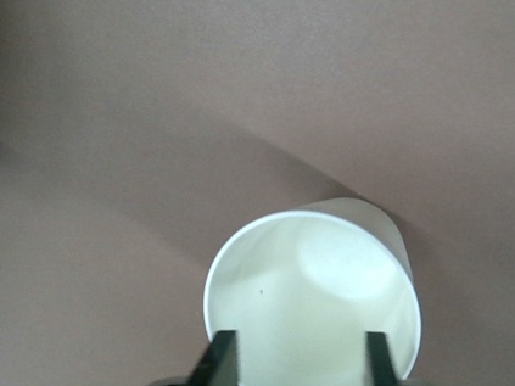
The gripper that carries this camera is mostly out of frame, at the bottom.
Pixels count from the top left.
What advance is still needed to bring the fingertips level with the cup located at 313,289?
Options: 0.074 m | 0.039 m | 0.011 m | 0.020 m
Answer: 0.074 m
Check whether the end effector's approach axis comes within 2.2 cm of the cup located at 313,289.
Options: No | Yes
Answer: Yes
